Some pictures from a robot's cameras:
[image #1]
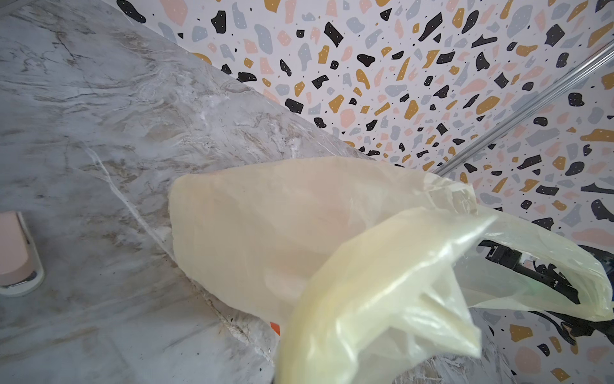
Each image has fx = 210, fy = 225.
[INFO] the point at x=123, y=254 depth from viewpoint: 0.23 metres
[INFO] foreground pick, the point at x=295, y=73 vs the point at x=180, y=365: the point at x=180, y=365
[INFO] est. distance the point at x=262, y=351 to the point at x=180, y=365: 0.09 metres
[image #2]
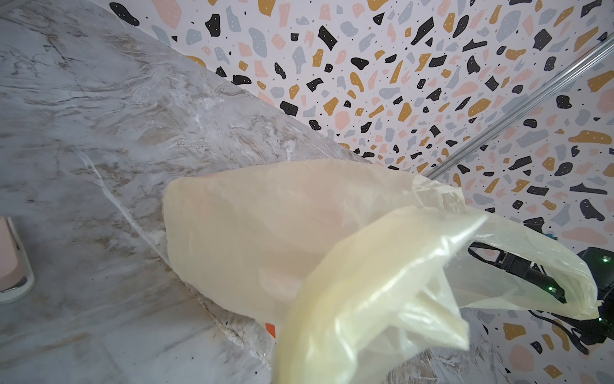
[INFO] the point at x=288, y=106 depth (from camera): 0.64 metres
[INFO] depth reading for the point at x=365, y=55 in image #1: 0.56 metres
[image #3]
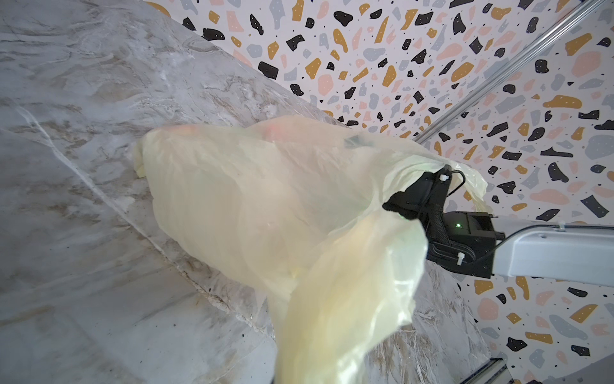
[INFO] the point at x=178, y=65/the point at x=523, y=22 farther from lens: the point at x=523, y=22
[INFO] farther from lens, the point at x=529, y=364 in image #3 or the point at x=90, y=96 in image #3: the point at x=529, y=364 in image #3
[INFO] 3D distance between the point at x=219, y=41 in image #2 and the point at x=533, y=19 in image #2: 0.77 metres
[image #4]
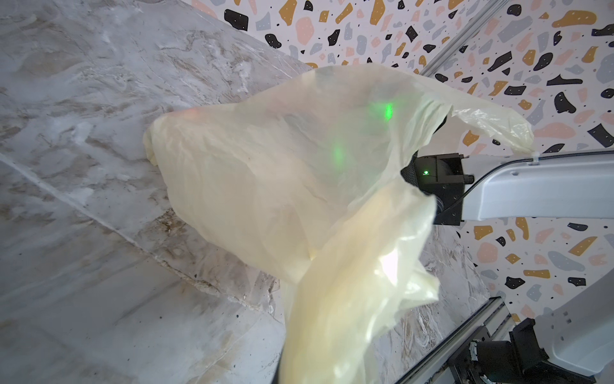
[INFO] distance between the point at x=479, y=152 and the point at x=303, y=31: 0.65 metres
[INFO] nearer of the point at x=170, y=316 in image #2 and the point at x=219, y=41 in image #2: the point at x=170, y=316 in image #2
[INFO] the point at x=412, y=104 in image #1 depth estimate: 0.67 metres
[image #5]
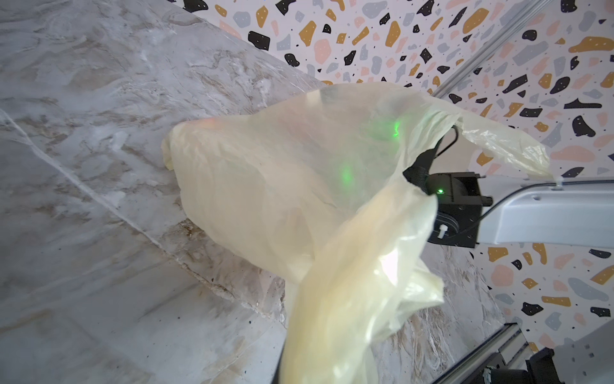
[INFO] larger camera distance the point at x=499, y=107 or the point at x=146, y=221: the point at x=499, y=107
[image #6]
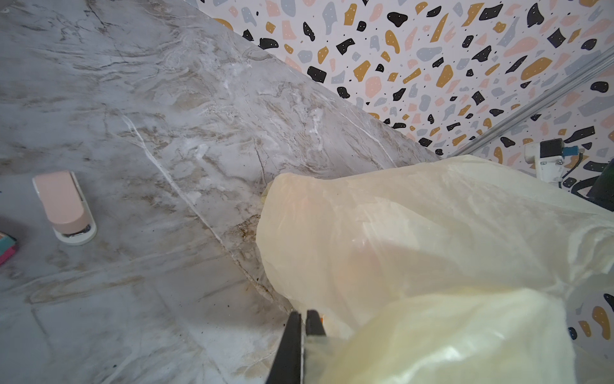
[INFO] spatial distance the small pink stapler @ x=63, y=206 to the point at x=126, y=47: 0.27 metres
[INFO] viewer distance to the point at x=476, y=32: 0.54 metres
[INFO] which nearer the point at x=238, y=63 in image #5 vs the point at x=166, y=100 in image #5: the point at x=166, y=100 in image #5
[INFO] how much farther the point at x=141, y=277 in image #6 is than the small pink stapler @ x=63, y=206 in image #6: 0.03 metres
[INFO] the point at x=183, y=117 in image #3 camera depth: 0.34 metres
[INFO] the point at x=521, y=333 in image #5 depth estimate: 0.61 metres
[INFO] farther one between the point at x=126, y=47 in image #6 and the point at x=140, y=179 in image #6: the point at x=126, y=47 in image #6
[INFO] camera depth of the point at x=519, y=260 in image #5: 0.63 metres
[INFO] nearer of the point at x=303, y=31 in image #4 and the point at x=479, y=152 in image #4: the point at x=303, y=31 in image #4
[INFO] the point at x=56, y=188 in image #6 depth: 0.19 metres
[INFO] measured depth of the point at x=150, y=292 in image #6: 0.22 metres
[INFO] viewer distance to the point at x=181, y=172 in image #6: 0.29 metres
